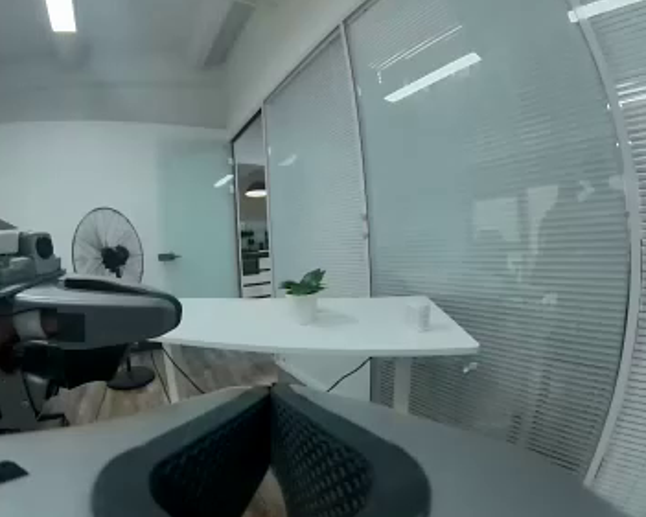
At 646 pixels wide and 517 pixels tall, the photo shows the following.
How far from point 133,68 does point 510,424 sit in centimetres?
413.0

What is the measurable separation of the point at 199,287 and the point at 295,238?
1417mm

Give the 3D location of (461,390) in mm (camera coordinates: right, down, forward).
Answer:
(588, 548, 1084)

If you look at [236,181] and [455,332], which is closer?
[455,332]

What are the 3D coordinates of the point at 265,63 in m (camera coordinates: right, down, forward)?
(-0.447, -1.716, 2.097)

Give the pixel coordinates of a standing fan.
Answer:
(109, 249)

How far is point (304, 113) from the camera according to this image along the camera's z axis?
1791 mm

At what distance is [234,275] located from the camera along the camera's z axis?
9.786ft

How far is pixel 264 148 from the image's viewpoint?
2.292 m

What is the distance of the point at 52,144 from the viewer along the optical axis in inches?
72.21

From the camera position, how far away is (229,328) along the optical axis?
813mm

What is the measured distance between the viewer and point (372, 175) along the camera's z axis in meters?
1.393

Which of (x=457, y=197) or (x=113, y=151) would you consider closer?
(x=457, y=197)

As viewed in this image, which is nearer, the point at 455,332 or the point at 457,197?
the point at 455,332

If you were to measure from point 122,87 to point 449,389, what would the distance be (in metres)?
3.757

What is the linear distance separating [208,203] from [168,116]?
3.568 ft

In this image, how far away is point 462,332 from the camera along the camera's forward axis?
0.724 m

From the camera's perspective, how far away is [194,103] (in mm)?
2690
